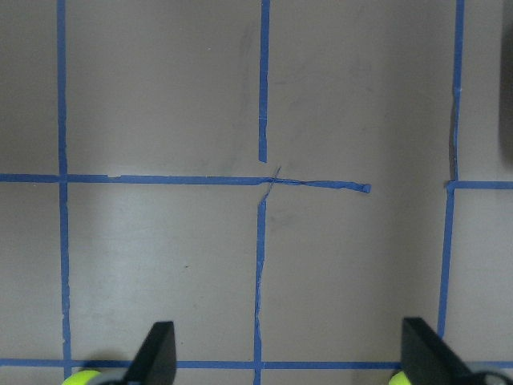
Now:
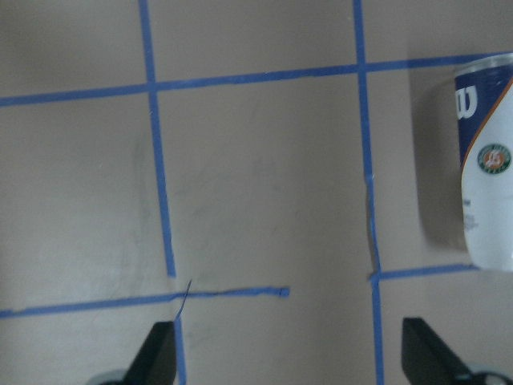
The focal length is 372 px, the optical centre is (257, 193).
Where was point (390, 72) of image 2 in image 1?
out of view
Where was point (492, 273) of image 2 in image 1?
out of view
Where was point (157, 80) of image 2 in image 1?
out of view
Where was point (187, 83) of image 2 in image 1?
out of view
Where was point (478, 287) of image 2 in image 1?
out of view
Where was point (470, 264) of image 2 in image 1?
out of view
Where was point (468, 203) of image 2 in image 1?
out of view
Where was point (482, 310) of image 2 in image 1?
out of view
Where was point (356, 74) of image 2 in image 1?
out of view
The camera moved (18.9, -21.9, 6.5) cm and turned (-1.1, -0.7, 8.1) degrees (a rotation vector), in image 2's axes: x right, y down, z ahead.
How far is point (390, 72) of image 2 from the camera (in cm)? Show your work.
Match in image 1: out of view, so can't triangulate
Depth by eye ≈ 38.0 cm
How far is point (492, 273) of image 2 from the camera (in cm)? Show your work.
Match in image 1: out of view, so can't triangulate
Depth by eye ≈ 40.4 cm
